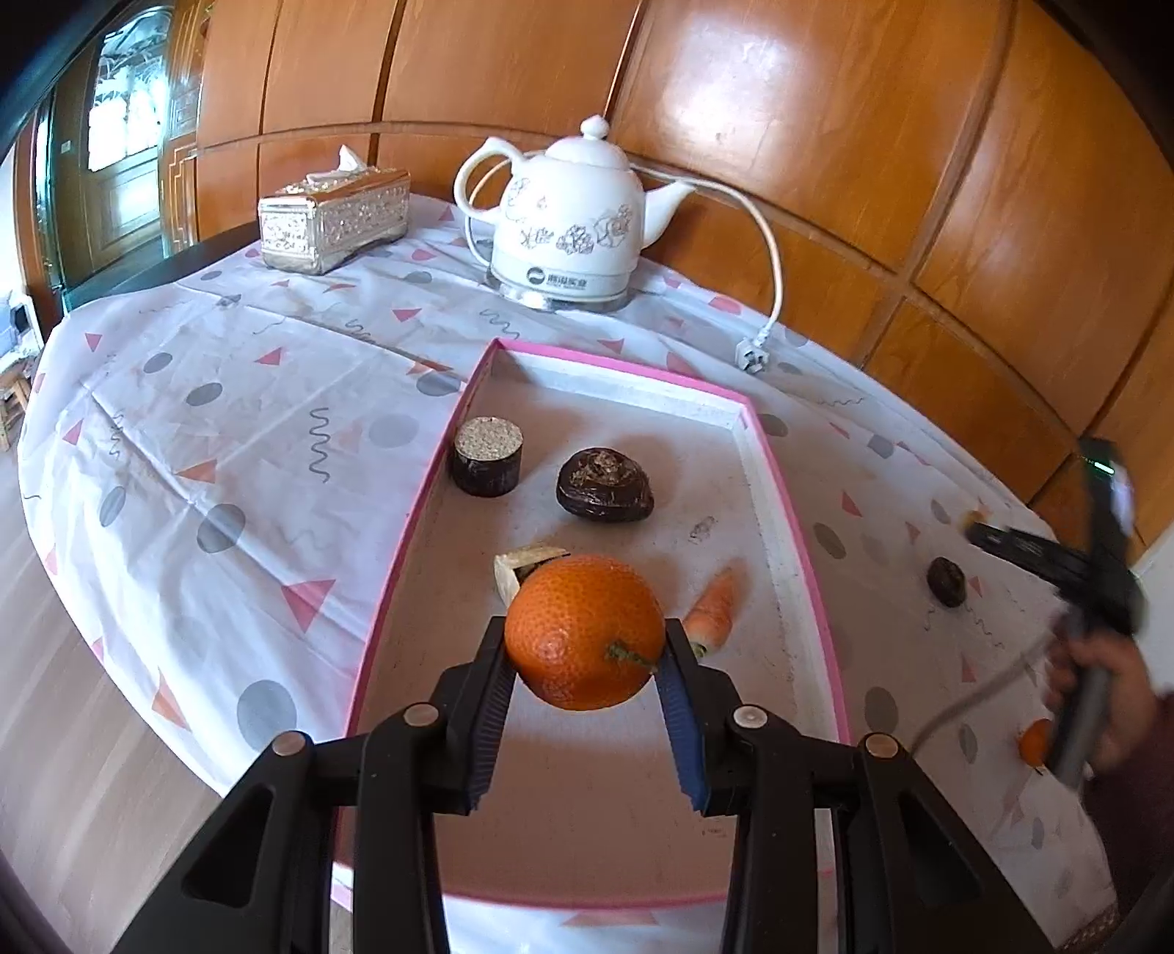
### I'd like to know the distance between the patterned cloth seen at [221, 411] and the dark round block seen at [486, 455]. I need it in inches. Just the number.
8.0

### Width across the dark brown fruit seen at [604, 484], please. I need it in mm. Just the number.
48

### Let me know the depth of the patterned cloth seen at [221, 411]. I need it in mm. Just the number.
227

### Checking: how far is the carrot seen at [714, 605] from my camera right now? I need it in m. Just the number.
0.191

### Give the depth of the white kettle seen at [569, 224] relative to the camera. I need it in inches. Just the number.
13.4

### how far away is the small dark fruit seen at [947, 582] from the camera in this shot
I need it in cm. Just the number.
26.5

